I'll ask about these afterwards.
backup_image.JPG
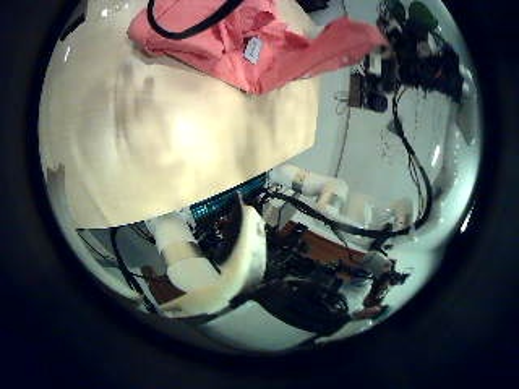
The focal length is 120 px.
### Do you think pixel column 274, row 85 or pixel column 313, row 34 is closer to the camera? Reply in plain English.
Closer: pixel column 274, row 85

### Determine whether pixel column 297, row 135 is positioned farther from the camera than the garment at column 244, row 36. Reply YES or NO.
YES

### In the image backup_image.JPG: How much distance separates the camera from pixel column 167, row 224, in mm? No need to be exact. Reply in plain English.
184 millimeters, roughly.

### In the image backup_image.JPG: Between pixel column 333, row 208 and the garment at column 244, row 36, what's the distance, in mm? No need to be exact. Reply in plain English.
My estimate is 526 millimeters.

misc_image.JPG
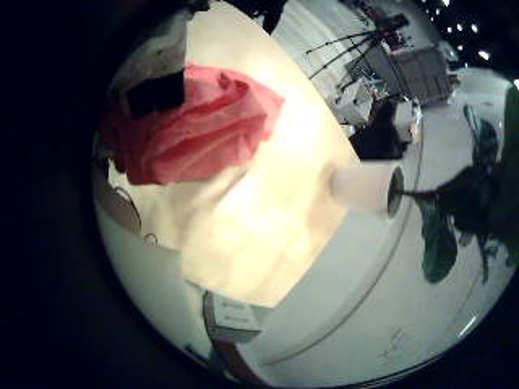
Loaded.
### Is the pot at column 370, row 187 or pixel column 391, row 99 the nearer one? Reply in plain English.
The pot at column 370, row 187 is nearer the lens.

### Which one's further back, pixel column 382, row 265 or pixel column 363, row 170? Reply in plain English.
Pixel column 382, row 265 is the farther one.

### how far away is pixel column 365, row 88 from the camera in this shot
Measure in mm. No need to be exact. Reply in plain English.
I'd estimate 1154 millimeters.

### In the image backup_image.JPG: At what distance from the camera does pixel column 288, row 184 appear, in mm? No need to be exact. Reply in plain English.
It's roughly 459 millimeters from the lens.

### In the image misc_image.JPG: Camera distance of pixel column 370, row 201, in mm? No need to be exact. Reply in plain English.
The camera is 308 millimeters from pixel column 370, row 201.

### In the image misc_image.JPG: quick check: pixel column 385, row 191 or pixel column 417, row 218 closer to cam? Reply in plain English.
Pixel column 385, row 191, it seems.

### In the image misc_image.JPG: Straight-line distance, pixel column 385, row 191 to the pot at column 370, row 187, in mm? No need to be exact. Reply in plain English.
Looks like 46 millimeters.

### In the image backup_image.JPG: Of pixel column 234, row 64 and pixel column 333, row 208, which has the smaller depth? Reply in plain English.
It looks like pixel column 234, row 64 is nearer.

